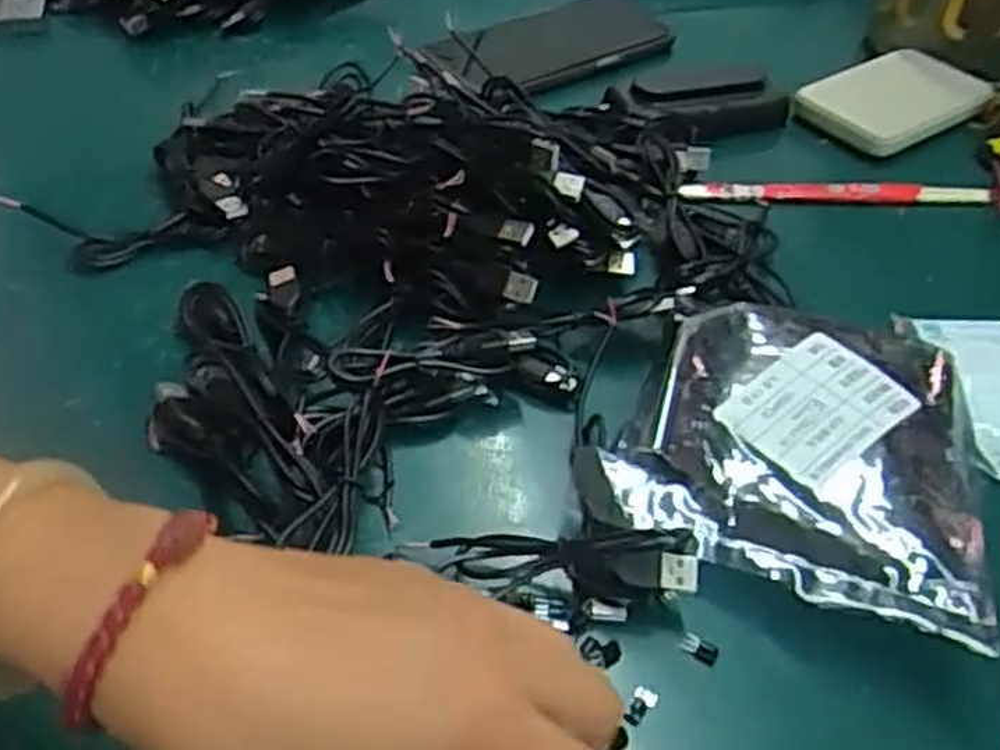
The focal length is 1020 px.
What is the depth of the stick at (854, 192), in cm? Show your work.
Opposite edges: (678, 194), (991, 194)
Actual span ≈ 17.2 cm
Apparent span = 991 − 678 = 313 px
Distance = focal length × actual span / apparent span = 1020 × 17.2 / 313 = 56.1 cm
